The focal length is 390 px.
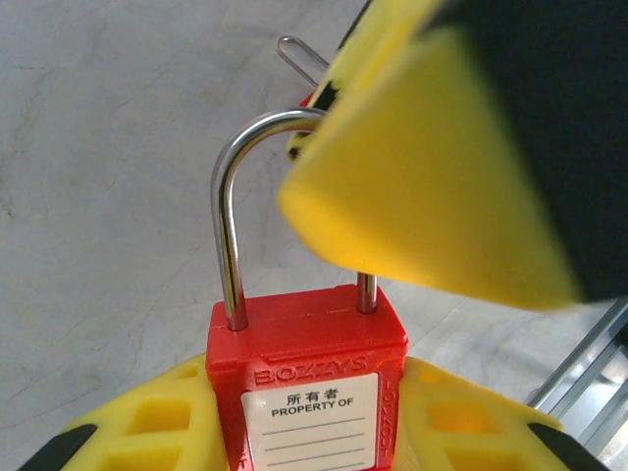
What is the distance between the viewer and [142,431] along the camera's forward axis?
2.72 inches

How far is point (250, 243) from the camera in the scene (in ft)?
0.964

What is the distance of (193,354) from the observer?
0.272 m

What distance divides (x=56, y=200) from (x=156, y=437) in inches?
10.89

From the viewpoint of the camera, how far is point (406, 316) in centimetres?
30.1

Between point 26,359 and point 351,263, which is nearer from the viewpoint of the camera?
point 351,263

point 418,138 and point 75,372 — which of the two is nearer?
point 418,138

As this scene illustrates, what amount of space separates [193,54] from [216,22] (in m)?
0.037

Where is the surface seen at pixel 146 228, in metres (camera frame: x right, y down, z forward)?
(-0.120, -0.006, 0.284)

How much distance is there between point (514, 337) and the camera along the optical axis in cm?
31.1

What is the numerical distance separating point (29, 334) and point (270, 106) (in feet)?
0.795

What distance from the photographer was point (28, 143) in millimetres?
283

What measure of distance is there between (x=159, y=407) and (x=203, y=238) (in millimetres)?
226

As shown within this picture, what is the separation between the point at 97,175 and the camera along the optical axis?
0.940ft

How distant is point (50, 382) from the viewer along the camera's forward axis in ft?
0.836

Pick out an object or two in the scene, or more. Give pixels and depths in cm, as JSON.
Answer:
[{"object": "padlock", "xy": [305, 339], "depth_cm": 7.5}]

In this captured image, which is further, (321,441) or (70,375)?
(70,375)

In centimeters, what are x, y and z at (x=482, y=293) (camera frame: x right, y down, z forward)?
(2.1, 0.7, 4.6)
